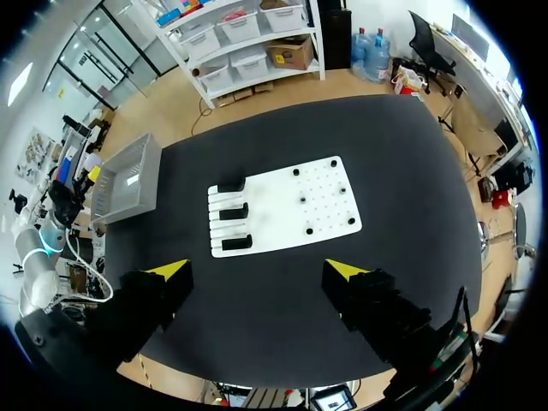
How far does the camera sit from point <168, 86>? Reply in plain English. The camera is 217.0 centimetres from point <168, 86>.
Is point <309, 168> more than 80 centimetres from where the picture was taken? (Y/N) N
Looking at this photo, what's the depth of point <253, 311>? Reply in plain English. Somewhere near 30.0 centimetres.
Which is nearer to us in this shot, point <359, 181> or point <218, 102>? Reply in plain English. The closer one is point <359, 181>.
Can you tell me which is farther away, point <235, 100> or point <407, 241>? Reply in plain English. Point <235, 100>, I'd say.
